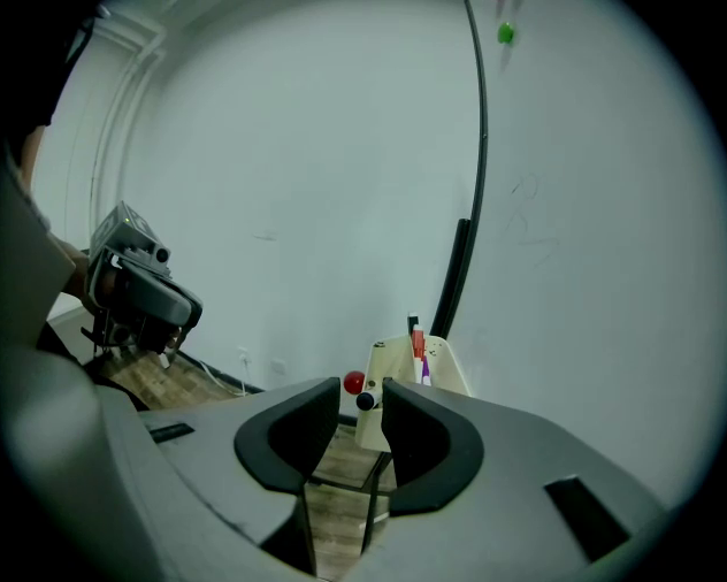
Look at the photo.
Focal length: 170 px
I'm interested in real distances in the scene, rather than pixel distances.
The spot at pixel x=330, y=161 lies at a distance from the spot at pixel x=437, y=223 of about 43.8 cm.
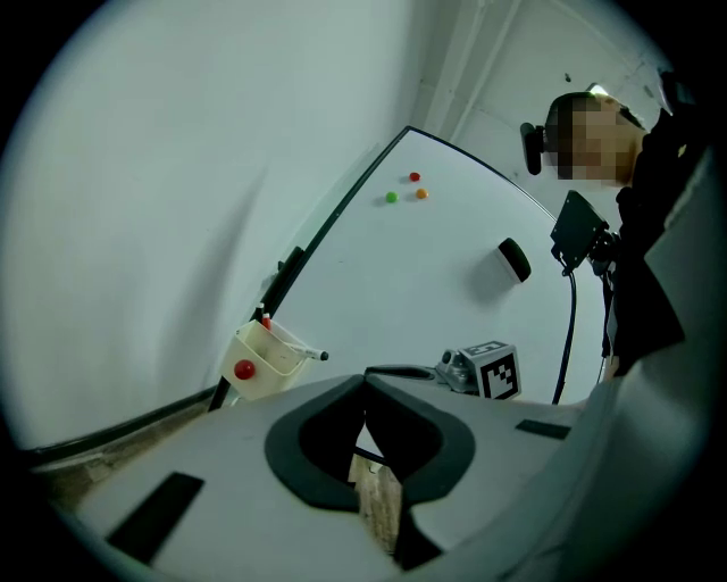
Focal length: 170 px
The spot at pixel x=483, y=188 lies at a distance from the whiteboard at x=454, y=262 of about 26.9 cm.
